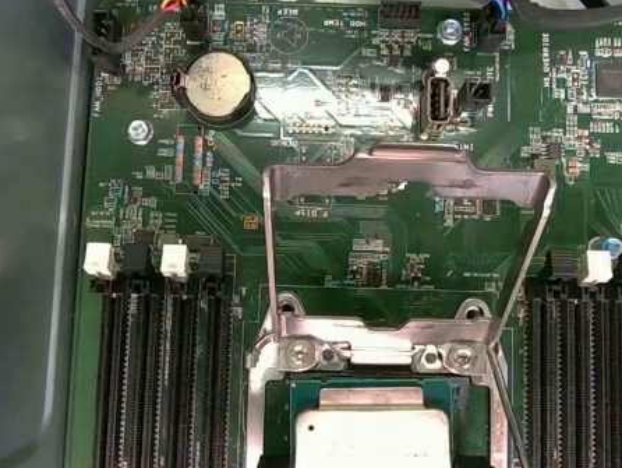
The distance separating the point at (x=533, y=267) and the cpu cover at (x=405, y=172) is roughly 0.073 m.
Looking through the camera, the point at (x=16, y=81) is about 0.137 m away.
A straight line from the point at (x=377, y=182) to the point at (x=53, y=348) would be 0.105 m long.
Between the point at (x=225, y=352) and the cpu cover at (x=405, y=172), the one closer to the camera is the cpu cover at (x=405, y=172).
